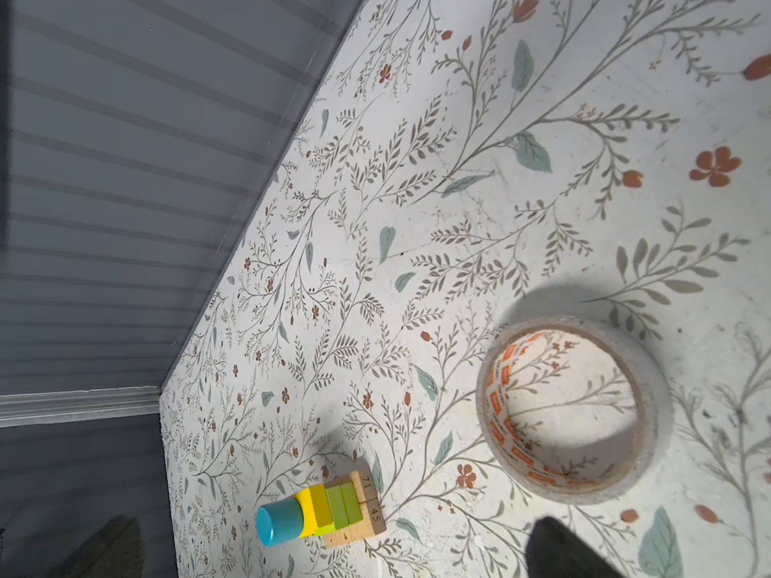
Should the hand be moved left or right to match up with the blue cylinder? Tell me briefly. -> Aligning the TCP with the blue cylinder requires a shift to the left.
Is the tape roll leftwards compared to the claw? -> nope
What depth would a depth sensor at the camera report for the blue cylinder? Tell me briefly. -> The blue cylinder is at a depth of 31.3cm.
